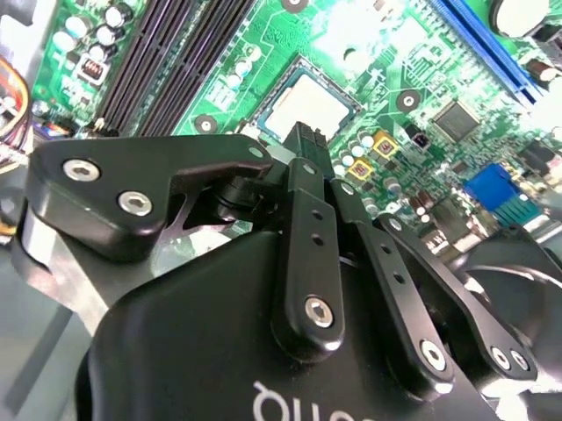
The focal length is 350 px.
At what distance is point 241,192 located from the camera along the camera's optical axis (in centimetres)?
11.6

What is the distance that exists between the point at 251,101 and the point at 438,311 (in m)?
0.13

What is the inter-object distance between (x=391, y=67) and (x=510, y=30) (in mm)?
52

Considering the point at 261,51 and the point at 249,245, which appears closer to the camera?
the point at 249,245

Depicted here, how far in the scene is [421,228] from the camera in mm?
231

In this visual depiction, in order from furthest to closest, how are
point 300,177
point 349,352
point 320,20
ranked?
point 320,20 → point 300,177 → point 349,352

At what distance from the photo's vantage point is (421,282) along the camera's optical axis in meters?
0.11

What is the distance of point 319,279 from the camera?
0.08 meters

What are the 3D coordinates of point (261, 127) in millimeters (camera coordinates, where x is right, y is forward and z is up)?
(-9, 183, 43)

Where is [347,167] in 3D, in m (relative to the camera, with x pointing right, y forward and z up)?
(0.038, 0.196, 0.023)

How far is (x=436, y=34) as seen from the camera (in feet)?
0.52

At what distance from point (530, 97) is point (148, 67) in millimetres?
183

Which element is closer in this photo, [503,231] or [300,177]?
[300,177]

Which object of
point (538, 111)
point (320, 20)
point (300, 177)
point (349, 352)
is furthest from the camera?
point (538, 111)

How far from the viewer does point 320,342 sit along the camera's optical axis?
62 mm

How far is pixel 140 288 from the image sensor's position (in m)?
0.06

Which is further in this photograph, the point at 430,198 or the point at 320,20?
the point at 430,198

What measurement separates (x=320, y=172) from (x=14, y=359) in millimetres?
206

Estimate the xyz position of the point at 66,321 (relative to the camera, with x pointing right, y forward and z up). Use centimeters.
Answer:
(-14.3, 23.1, -7.5)

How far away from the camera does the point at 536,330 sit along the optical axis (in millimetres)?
140

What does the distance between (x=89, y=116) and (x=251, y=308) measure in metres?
0.16

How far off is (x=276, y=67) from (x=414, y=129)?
3.10 inches

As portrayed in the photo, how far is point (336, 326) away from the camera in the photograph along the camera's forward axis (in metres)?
0.07
